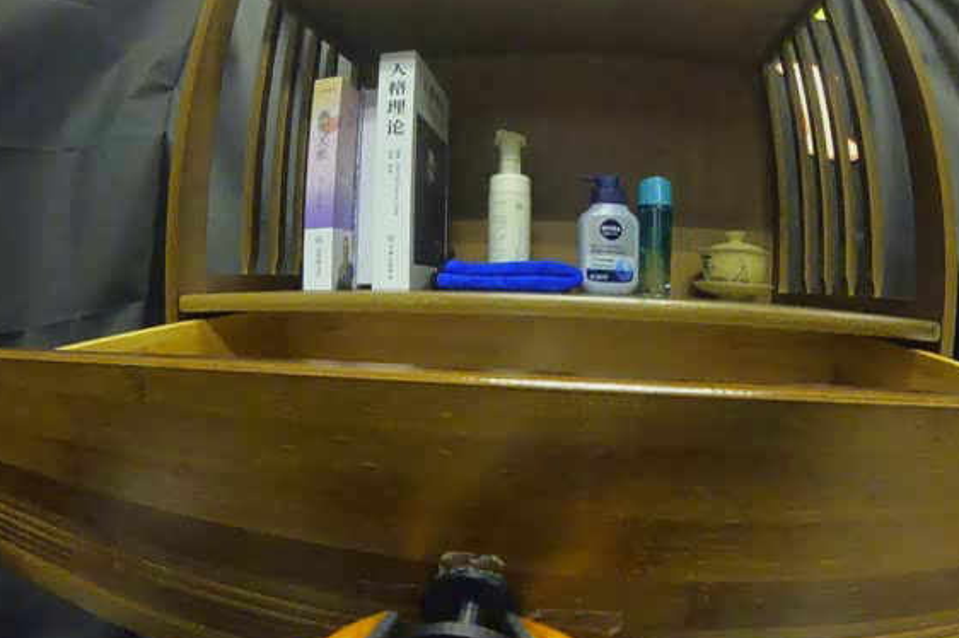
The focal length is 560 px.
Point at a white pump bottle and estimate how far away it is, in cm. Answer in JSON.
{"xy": [511, 200], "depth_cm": 54.1}
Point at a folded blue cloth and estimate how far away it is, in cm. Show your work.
Location: (507, 272)
Endpoints: (435, 276), (582, 276)
Span in the image = 582 - 435 = 147 px
Physical span ≈ 13.6 cm
Distance from the camera = focal length * physical span / span in the image = 560 * 13.6 / 147 = 51.8 cm
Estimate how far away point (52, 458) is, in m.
0.170
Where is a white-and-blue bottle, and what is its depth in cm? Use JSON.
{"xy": [611, 239], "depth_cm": 52.6}
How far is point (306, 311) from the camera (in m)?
0.354
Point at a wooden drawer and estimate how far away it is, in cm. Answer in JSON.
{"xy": [557, 497], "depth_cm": 13.1}
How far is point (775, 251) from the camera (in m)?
0.573
